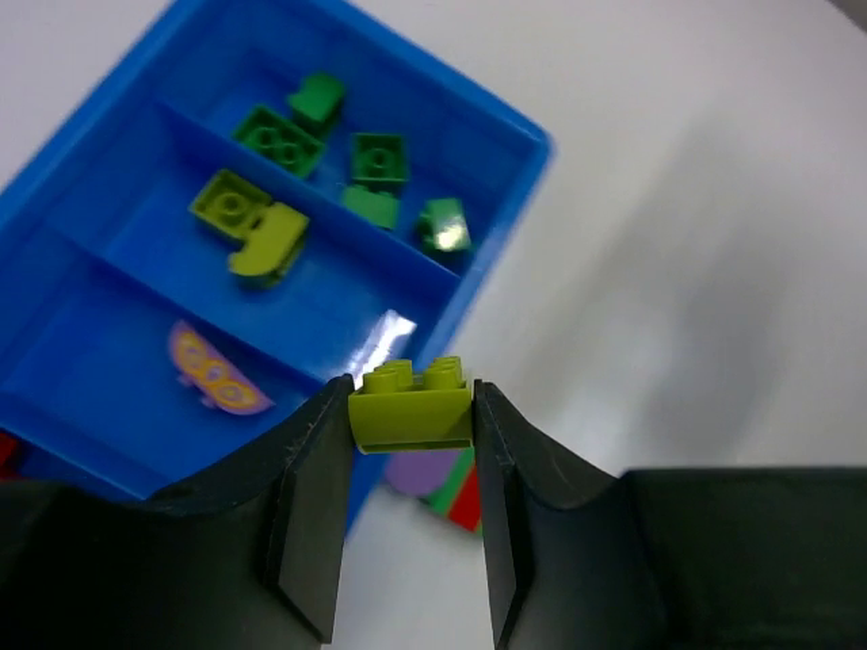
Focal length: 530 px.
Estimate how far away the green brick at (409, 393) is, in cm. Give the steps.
True size ≈ 2.4 cm
Opposite edges: (408, 361), (413, 450)
Apparent size = √((413 − 408)² + (450 − 361)²) = 89 px
Depth = focal length × true size ÷ apparent size = 530 × 2.4 ÷ 89 = 14.3 cm
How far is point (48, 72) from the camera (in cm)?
31.0
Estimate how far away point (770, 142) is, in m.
0.428
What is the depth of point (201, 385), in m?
0.262
